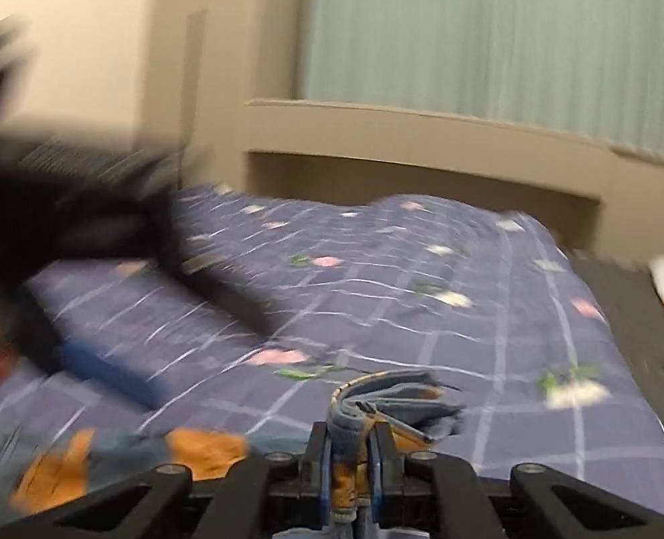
Along the viewing direction, how far away is the bed at pixel (x=577, y=387)?
Around 0.4 metres

For this image, determine the depth of the spot at (x=341, y=12).
Around 2.2 metres

Of the spot at (x=305, y=93) and the pants at pixel (x=123, y=457), which is a longer way from the camera?
The spot at (x=305, y=93)

Of the two, the spot at (x=534, y=227) and the spot at (x=57, y=72), which is closest to the camera?
The spot at (x=534, y=227)

camera to the spot at (x=581, y=209) distance pls
Around 1.7 metres

